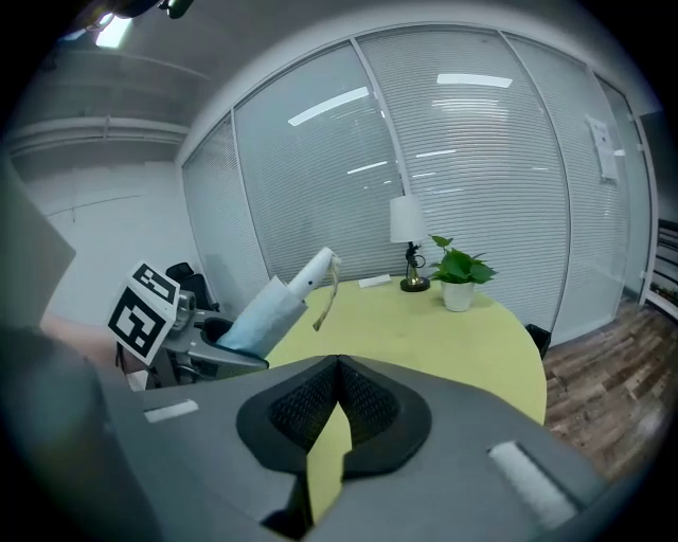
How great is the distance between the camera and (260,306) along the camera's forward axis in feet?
0.579

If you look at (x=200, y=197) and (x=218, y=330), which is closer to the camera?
(x=218, y=330)

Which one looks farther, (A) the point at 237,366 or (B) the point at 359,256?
(B) the point at 359,256

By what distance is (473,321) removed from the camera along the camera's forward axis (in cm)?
35.3

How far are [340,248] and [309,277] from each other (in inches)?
30.83

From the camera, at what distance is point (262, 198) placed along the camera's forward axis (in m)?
1.047

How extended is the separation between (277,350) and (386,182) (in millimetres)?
906

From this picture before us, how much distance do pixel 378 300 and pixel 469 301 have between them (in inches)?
12.88

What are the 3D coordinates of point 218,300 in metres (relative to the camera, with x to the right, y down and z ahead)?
(-1.480, 0.329, 1.686)

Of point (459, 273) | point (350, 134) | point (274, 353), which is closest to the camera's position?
point (459, 273)

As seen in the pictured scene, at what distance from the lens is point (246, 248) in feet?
4.086

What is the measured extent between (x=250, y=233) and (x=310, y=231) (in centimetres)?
56.7

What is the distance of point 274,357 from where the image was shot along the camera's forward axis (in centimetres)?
41.4

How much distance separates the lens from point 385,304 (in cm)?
58.0

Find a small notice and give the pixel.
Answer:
[601, 137]

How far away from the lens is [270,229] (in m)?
1.101

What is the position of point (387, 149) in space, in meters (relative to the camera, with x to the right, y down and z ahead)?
(0.256, -0.659, 0.709)

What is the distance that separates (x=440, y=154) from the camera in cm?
62.0
